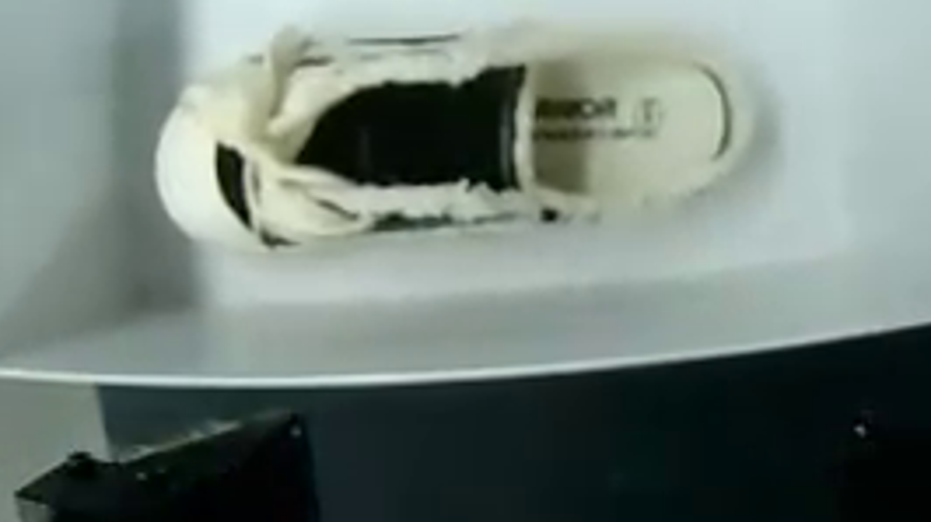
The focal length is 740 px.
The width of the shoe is 2.6 in.
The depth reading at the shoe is 11.1 in.
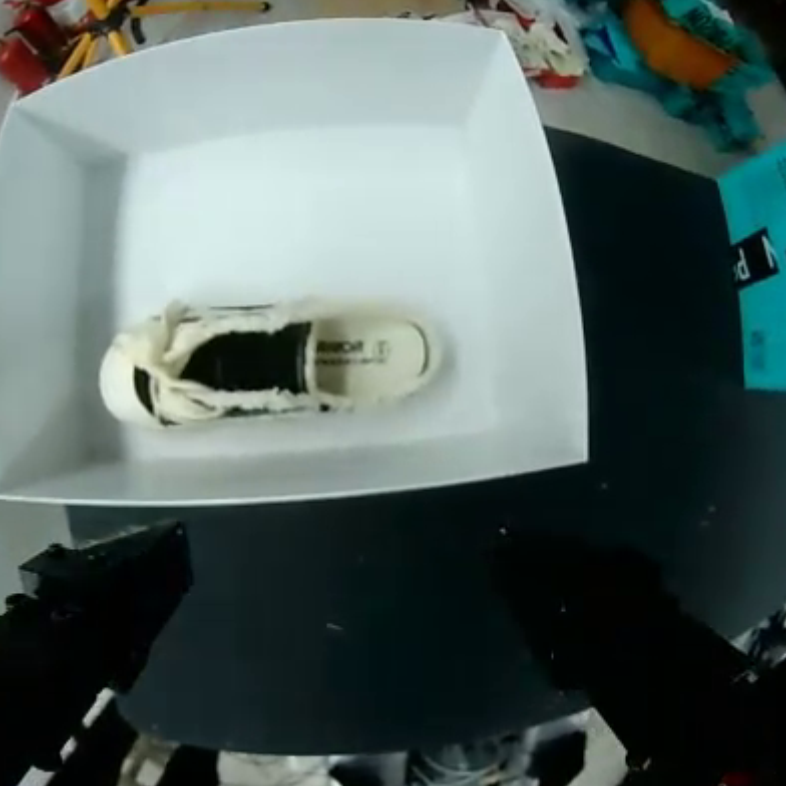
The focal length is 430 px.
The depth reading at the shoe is 11.1 in.
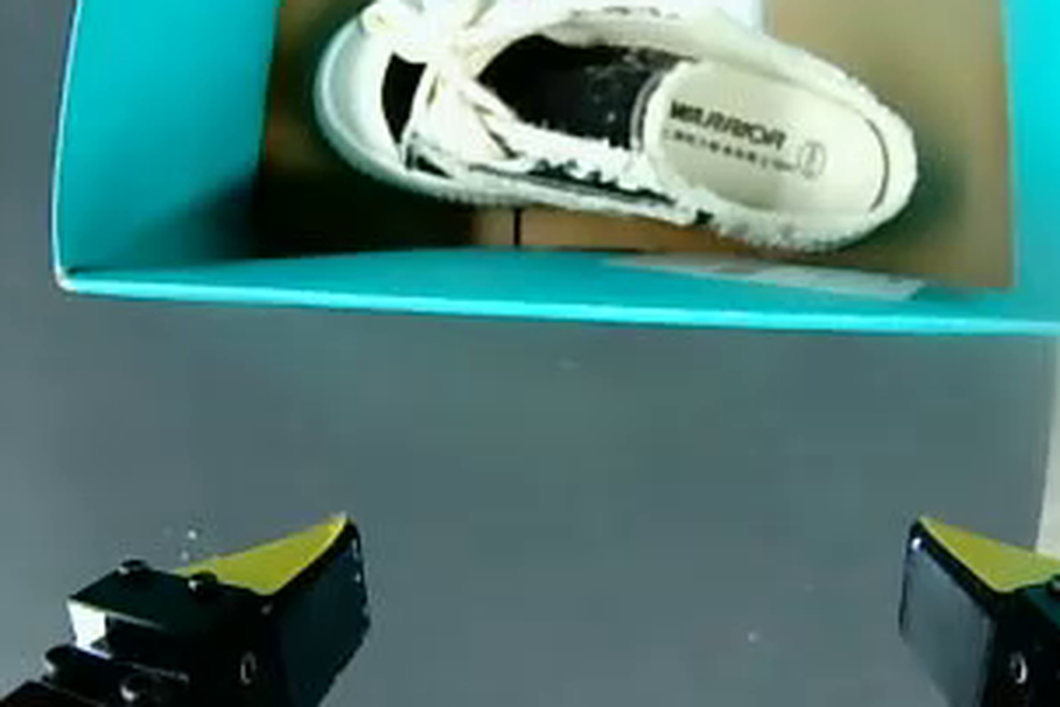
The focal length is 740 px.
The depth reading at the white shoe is 10.2 in.
